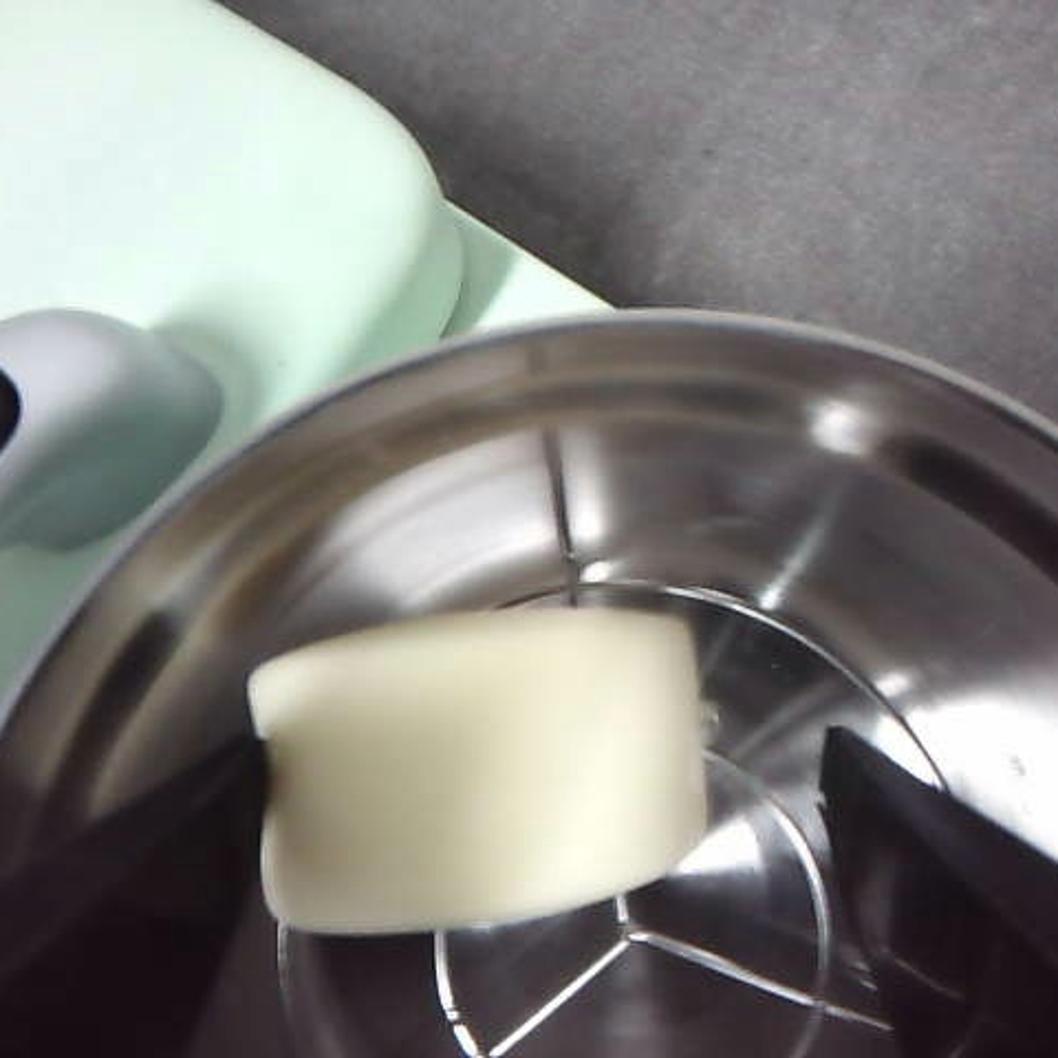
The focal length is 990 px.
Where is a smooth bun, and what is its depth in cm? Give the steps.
Position in the image: (483, 796)
Edges: (266, 789), (703, 749)
Apparent size = √((703 − 266)² + (789 − 749)²) = 439 px
True size ≈ 5.5 cm
Distance = focal length × true size ÷ apparent size = 990 × 5.5 ÷ 439 = 12.4 cm
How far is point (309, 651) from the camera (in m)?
0.122
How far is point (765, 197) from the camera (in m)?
0.273
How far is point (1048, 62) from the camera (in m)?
0.266
